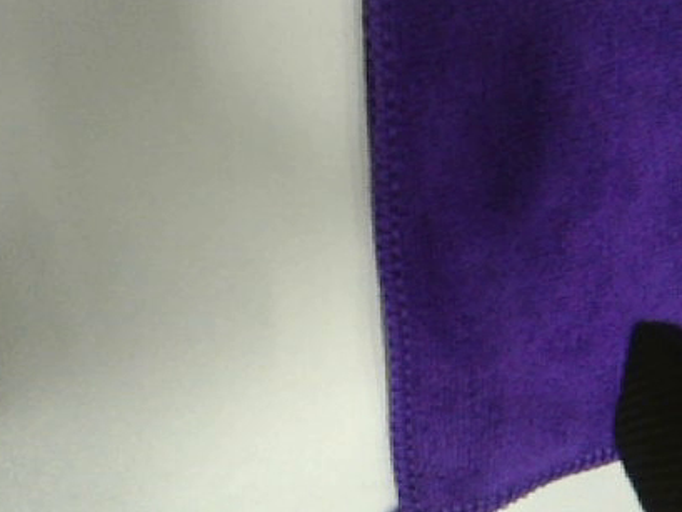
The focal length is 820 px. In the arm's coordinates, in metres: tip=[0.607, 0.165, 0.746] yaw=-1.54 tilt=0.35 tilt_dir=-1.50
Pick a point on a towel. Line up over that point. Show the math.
Towel: at (577, 124)
Where the gripper would land: (248, 318)
Gap right in the image ≈ 0.063 m
Gap up in the image ≈ 0.029 m
Image right, in the arm's axes = (cos(yaw), sin(yaw)) = (cos(-1.54), sin(-1.54)) = (0.031, -1.000)
Image up, in the arm's axes = (-sin(yaw), cos(yaw)) = (1.000, 0.031)
Move = gap right × image right + gap up × image up = 0.063 × (0.031, -1.000) + 0.029 × (1.000, 0.031) = (0.031, -0.062) m
New position = tip + move = (0.607, 0.165) + (0.031, -0.062) = (0.638, 0.103) m
Length of the move = √(0.031² + (-0.062)²) = 0.069 m
Lined up before the move (within 0.02 m)? 0.069 ≥ 0.02, so no
